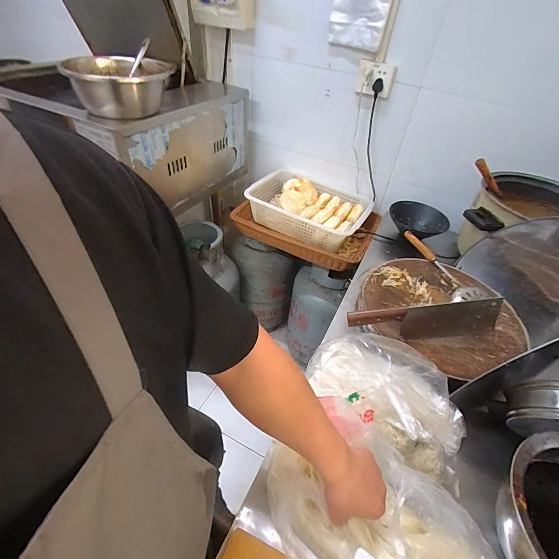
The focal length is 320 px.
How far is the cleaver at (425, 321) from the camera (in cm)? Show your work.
Edges: (348, 325), (500, 309)
True size ~ 32.8 cm
Size in the image = sqrt((500 - 348)**2 + (325 - 309)**2) = 153 px
Distance from the camera = focal length * true size / size in the image = 320 * 32.8 / 153 = 68.6 cm
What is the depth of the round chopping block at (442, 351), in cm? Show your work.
Edges: (368, 270), (514, 357)
True size ~ 41.6 cm
Size in the image = sqrt((514 - 368)**2 + (357 - 270)**2) = 170 px
Distance from the camera = focal length * true size / size in the image = 320 * 41.6 / 170 = 78.3 cm
